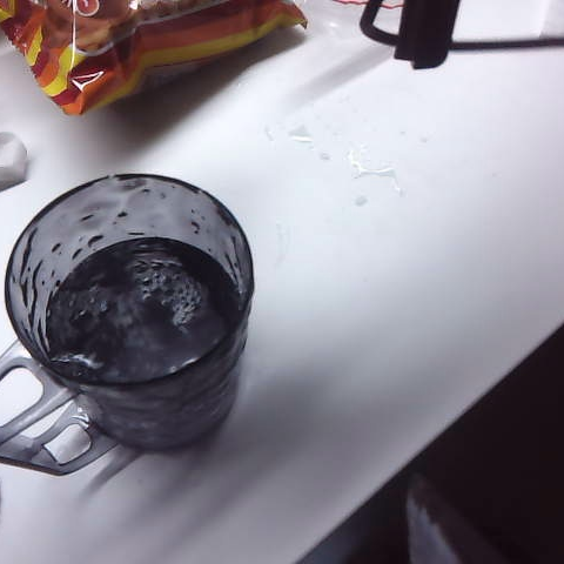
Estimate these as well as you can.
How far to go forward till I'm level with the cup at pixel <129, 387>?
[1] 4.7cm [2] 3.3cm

[1] 4.7cm

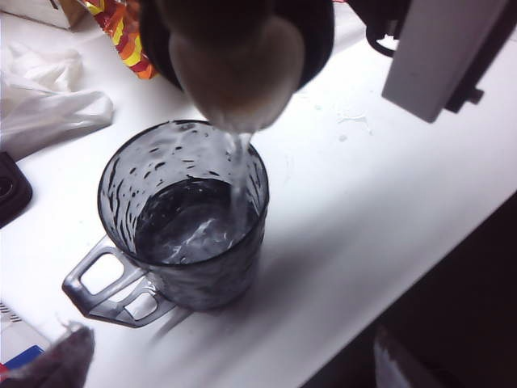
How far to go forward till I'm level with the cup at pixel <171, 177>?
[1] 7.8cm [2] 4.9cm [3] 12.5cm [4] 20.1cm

[3] 12.5cm

